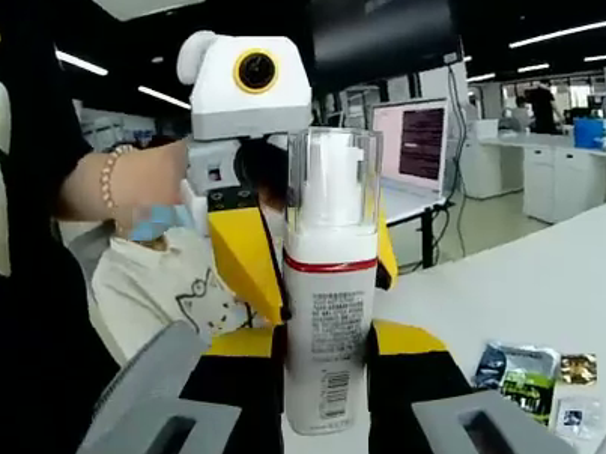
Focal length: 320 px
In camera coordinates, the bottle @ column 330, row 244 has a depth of 0.089 metres.
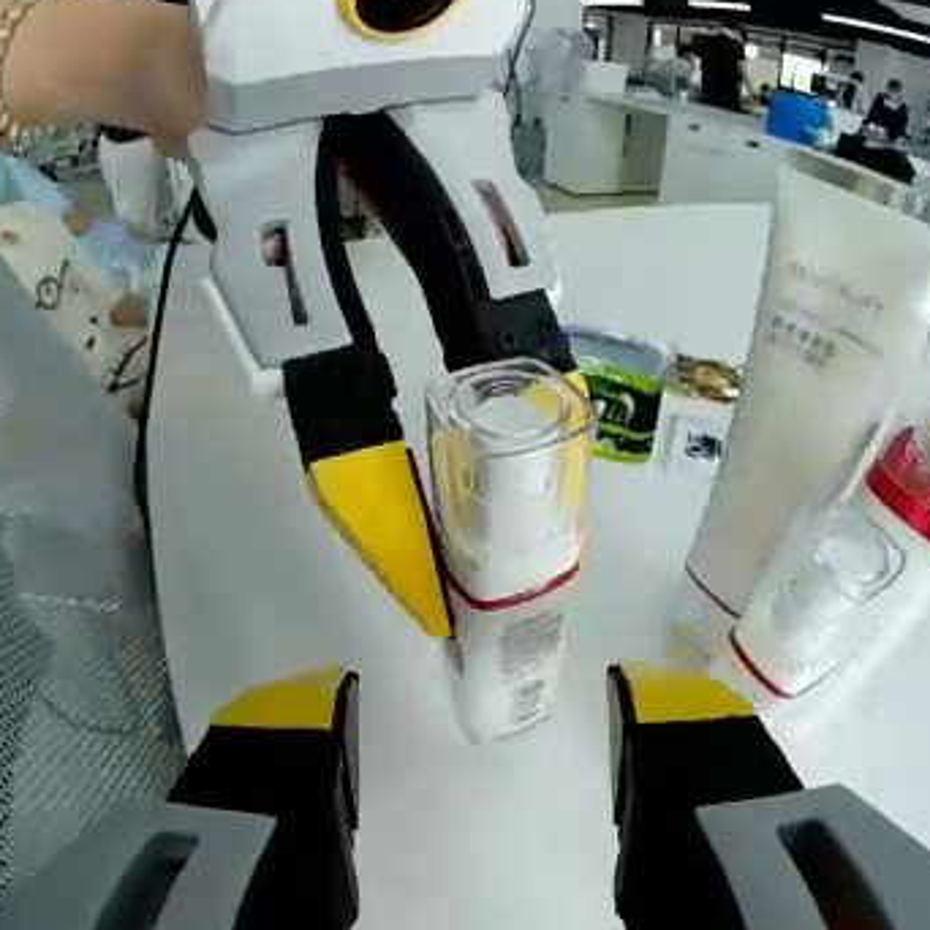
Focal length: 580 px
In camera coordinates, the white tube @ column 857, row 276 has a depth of 0.131 metres.
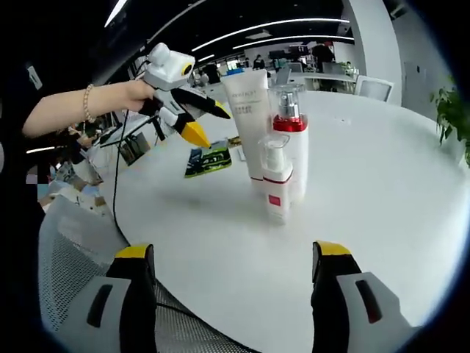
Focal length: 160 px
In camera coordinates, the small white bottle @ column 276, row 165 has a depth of 0.144 metres.
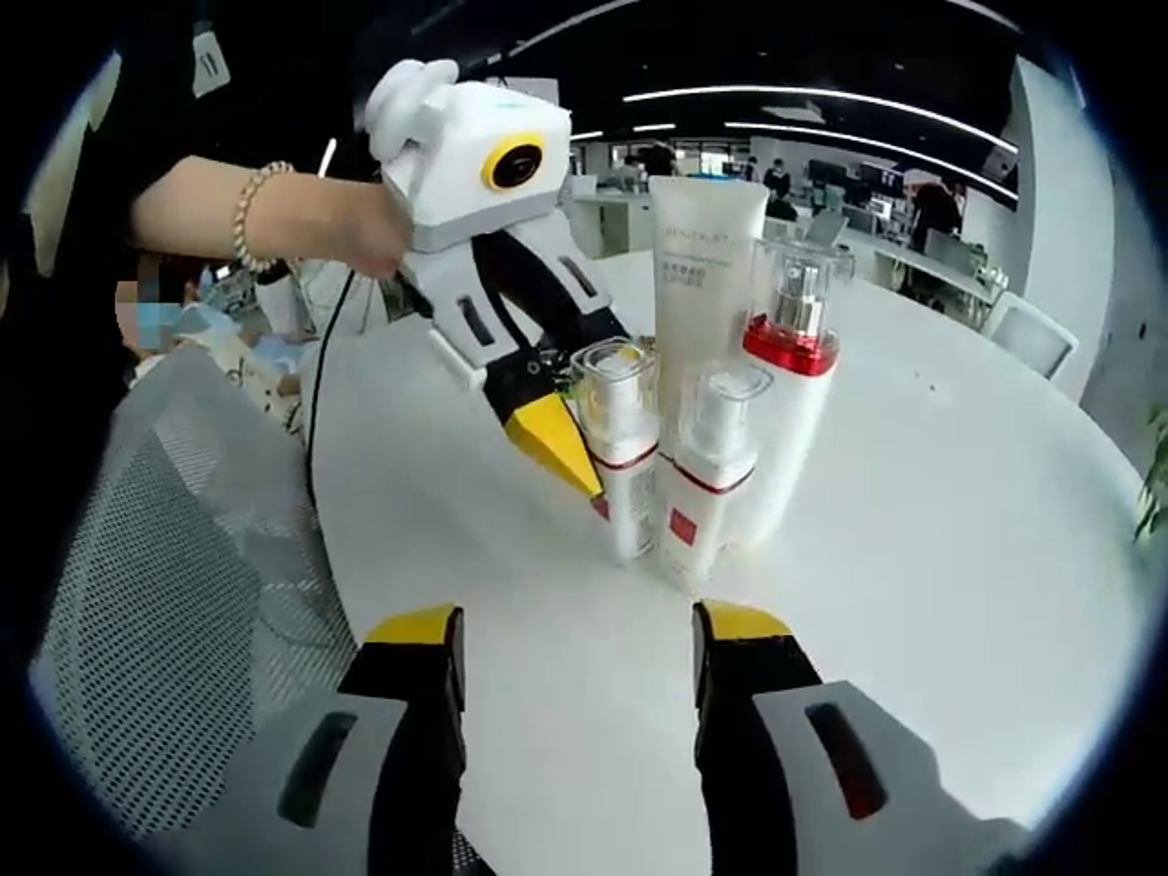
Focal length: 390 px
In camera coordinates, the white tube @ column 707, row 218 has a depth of 0.143 metres.
